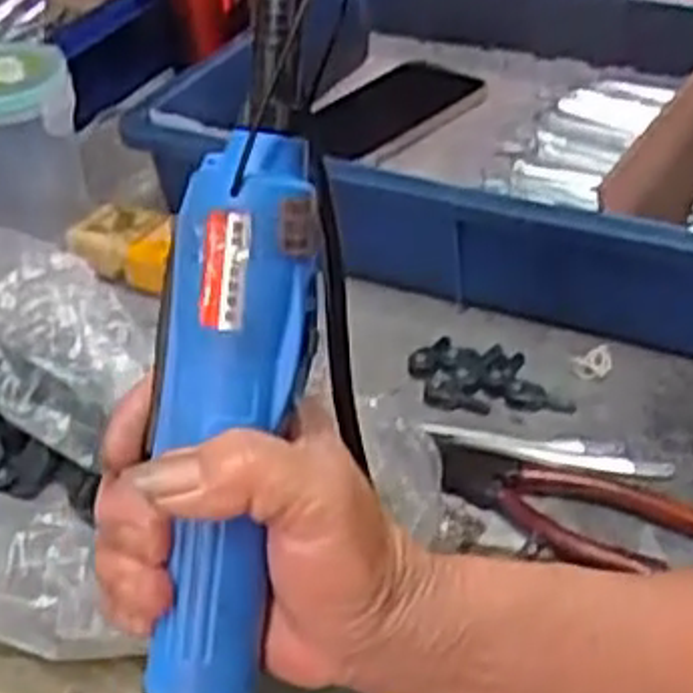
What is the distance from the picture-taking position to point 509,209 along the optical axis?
1.834 ft

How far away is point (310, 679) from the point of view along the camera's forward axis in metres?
0.345

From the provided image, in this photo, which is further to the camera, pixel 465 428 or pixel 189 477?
pixel 465 428

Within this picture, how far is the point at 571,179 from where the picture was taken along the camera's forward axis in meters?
0.678

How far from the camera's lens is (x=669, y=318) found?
0.563 metres

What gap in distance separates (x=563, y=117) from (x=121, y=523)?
450 mm

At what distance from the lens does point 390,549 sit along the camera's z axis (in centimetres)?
32.7

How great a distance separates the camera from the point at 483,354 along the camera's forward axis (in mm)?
585

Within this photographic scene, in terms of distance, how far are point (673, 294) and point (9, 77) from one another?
375 millimetres

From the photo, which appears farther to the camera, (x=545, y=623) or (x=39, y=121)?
(x=39, y=121)

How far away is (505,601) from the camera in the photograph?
347mm

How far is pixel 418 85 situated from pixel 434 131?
0.247 ft

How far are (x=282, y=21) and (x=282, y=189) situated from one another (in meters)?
0.042

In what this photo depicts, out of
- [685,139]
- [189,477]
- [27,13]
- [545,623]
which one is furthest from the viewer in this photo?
[27,13]

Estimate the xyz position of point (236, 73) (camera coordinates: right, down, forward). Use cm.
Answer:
(-6.3, -15.7, 70.6)

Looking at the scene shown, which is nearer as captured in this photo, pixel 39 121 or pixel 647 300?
pixel 647 300

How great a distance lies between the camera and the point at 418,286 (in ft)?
2.112

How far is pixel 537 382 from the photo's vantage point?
1.881 feet

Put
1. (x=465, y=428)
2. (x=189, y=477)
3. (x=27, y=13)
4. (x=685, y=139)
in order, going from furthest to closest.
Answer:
1. (x=27, y=13)
2. (x=685, y=139)
3. (x=465, y=428)
4. (x=189, y=477)

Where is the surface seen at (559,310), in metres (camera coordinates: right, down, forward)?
(0.109, -0.018, 0.599)

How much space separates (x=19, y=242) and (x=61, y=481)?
11.2 cm

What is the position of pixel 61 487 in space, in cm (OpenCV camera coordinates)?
(-13.2, 6.6, 54.6)

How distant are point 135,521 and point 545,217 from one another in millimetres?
293
